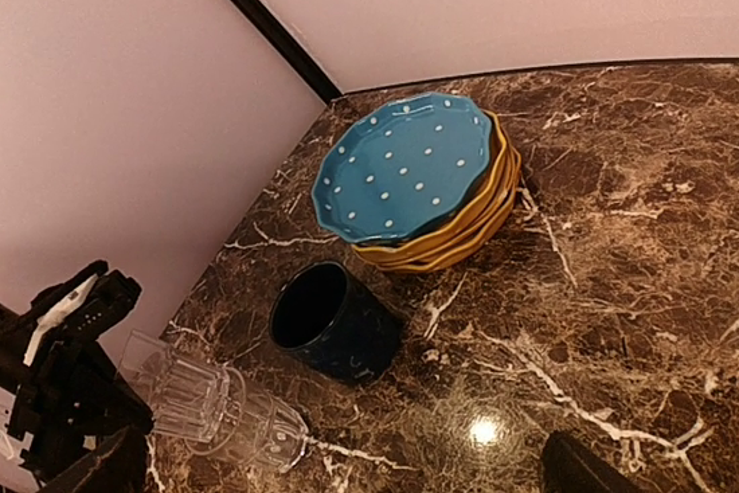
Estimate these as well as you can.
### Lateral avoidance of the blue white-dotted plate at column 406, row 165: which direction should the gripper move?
left

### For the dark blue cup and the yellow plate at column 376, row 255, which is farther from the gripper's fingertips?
the yellow plate

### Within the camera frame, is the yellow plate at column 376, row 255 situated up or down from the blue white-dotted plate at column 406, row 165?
down

